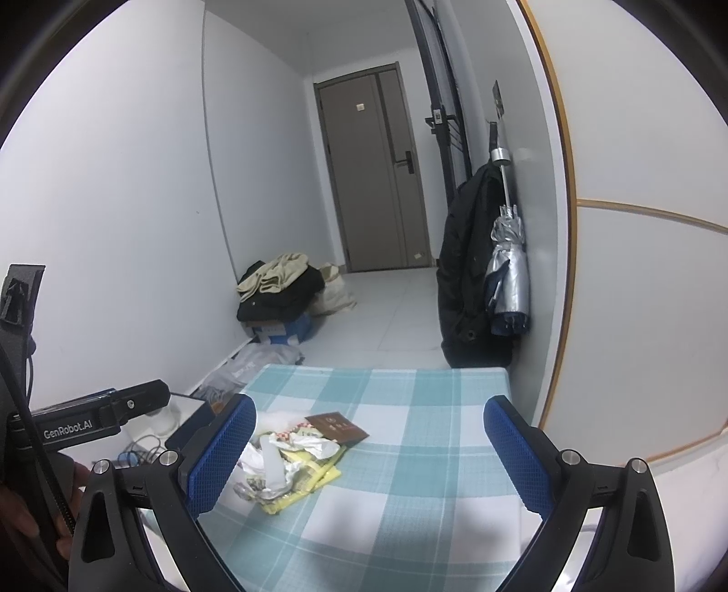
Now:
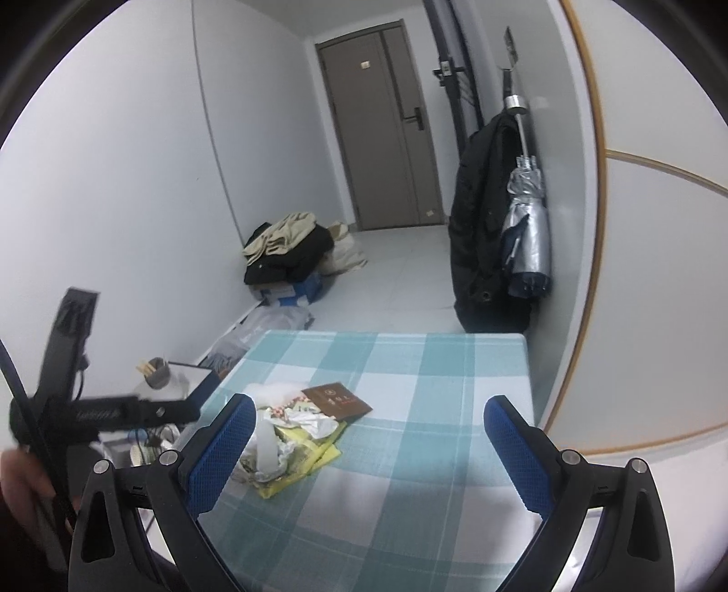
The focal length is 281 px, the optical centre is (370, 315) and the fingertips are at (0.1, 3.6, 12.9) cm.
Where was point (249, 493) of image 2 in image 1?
[254, 510]
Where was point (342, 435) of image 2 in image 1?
[342, 457]
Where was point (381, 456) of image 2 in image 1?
[379, 476]
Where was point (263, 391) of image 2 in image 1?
[267, 418]
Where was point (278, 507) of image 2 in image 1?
[283, 522]
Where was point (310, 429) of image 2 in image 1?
[314, 451]
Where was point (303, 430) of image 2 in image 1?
[307, 452]
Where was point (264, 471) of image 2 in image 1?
[271, 487]
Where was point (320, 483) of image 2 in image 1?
[322, 500]
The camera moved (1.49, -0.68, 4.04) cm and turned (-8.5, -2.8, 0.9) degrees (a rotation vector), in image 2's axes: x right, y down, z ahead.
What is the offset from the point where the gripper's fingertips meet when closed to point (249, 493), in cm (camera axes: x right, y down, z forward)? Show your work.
Same point in image 1: (254, 510)
Lens distortion: too large to triangulate
Depth by eye ≈ 23.3 cm
Right of the camera ≈ -12.9 cm
Down from the camera ≈ 18.9 cm
Offset = (right, down, depth) - fingertips = (-12.9, 18.9, 23.3) - (0.1, 3.6, 12.9) = (-13.0, 15.3, 10.4) cm
Would closing now pinch that exact spot? no
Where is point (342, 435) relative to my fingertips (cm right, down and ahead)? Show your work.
Same point in image 1: (342, 457)
Lens distortion: too large to triangulate
Depth by eye ≈ 28.6 cm
Right of the camera ≈ -3.1 cm
Down from the camera ≈ 13.0 cm
Offset = (right, down, depth) - fingertips = (-3.1, 13.0, 28.6) - (0.1, 3.6, 12.9) = (-3.2, 9.4, 15.7) cm
Would closing now pinch that exact spot? no
